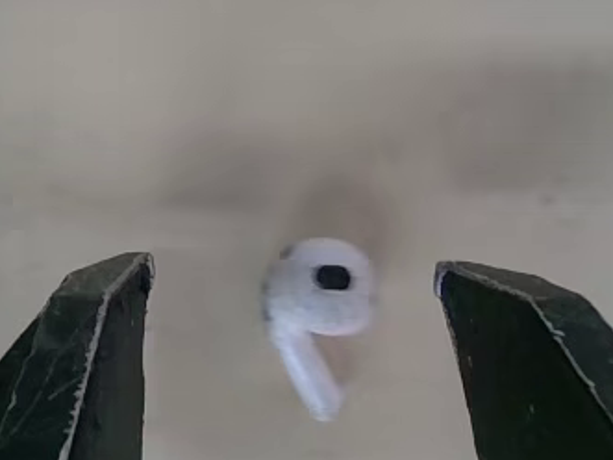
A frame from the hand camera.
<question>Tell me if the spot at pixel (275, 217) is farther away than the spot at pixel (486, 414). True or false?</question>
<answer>True.</answer>
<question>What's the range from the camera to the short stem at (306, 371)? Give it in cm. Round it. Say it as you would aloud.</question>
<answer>Ten centimetres.</answer>
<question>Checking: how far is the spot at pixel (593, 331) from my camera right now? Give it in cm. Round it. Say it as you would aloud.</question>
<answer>Eight centimetres.</answer>
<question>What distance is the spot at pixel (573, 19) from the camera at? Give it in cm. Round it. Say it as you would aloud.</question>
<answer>Eleven centimetres.</answer>
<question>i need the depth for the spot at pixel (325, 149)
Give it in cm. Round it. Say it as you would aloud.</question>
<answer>Eleven centimetres.</answer>
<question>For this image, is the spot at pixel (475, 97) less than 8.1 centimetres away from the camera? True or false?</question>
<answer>False.</answer>
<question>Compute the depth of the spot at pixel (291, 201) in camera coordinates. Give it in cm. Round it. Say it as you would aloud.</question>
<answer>Eleven centimetres.</answer>
